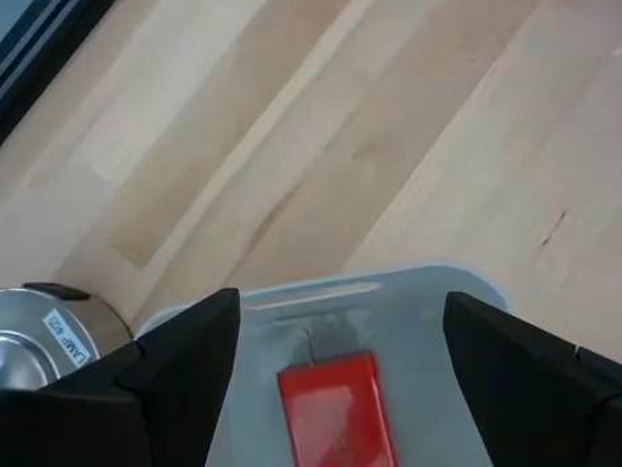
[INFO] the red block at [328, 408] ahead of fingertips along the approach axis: 5.2 cm
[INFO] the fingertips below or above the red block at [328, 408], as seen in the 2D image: above
